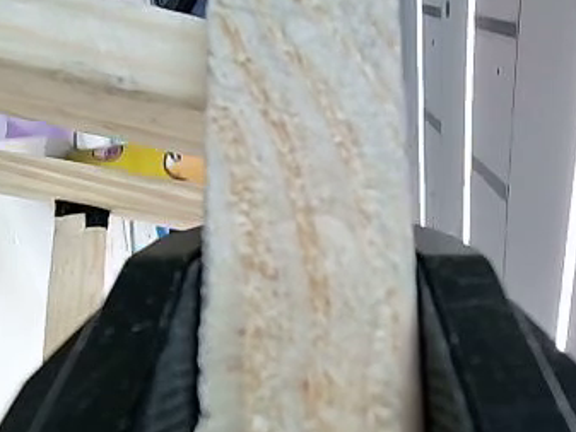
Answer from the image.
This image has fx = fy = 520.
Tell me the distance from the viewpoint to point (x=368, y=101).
2.7 in
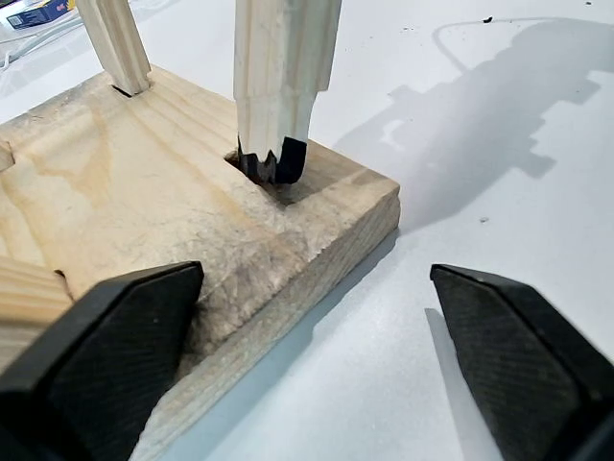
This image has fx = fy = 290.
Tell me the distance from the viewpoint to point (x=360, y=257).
4.6 in
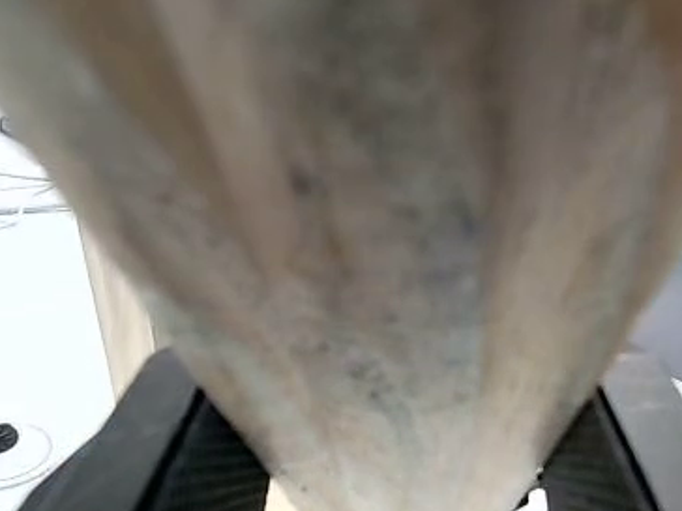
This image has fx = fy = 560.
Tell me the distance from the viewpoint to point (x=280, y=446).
2.8 in
